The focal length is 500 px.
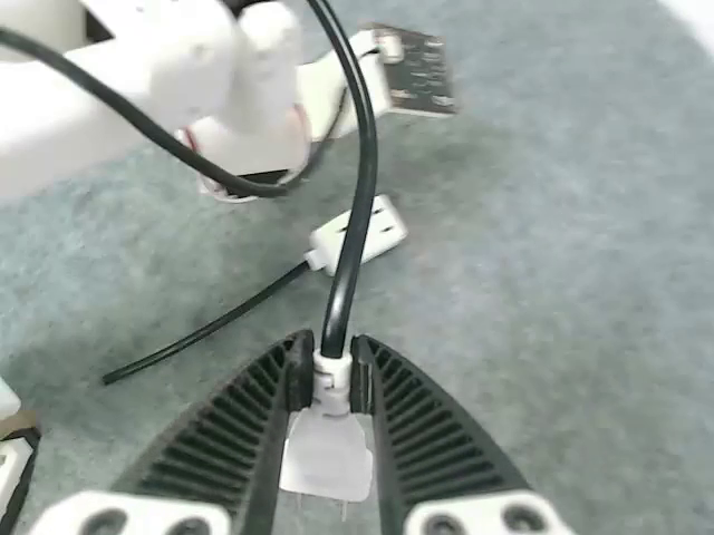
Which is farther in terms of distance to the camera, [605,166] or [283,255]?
[605,166]

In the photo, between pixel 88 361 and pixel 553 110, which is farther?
pixel 553 110

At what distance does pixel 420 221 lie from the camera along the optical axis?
1.044 ft

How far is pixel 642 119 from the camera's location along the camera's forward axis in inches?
13.89

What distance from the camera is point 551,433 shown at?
1.002 ft

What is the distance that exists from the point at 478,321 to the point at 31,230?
0.873 feet

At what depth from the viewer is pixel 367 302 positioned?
30.5cm

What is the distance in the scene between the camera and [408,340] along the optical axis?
0.304 metres

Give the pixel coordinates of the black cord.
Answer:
(367, 167)

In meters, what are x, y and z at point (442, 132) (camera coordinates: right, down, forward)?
(0.049, -0.090, 0.331)

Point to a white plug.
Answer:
[325, 451]

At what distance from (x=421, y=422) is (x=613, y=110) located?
0.332m

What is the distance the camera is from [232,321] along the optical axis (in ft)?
0.961

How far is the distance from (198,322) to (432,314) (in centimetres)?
13.9

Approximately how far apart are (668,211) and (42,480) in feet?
1.356

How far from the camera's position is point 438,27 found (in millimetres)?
345

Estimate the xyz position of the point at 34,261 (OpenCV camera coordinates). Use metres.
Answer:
(-0.188, -0.004, 0.284)

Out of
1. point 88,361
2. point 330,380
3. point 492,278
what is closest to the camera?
point 330,380

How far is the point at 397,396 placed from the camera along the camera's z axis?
0.106 meters
